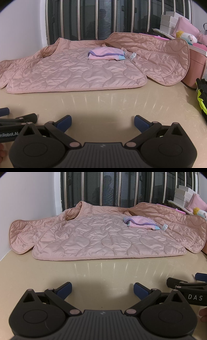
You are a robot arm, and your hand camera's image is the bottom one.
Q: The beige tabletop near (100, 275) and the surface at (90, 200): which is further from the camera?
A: the surface at (90, 200)
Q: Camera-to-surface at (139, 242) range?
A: ~274 millimeters
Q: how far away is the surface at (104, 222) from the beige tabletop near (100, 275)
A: ~322 millimeters
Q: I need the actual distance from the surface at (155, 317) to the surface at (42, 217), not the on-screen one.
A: ~716 millimeters
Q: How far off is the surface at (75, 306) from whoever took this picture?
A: ~128 millimeters
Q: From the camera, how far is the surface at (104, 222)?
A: ~428 millimeters
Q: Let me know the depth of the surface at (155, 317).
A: ~49 millimeters
